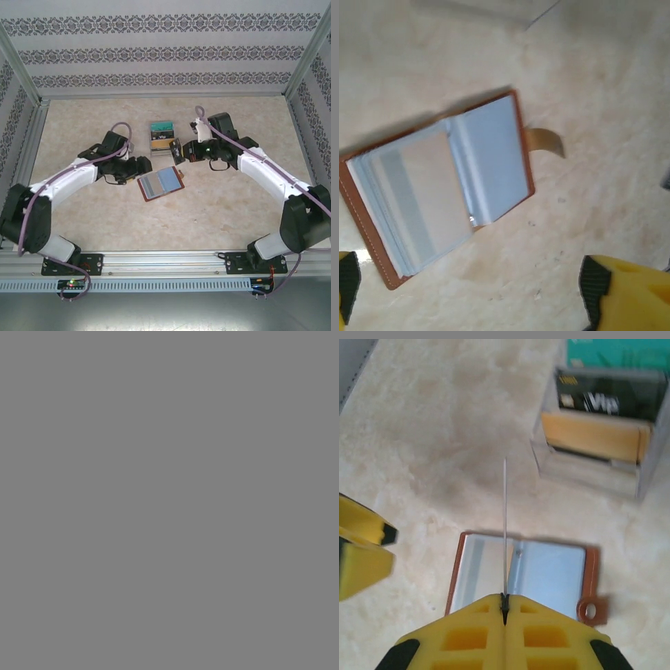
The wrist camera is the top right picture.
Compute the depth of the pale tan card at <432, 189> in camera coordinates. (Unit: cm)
19
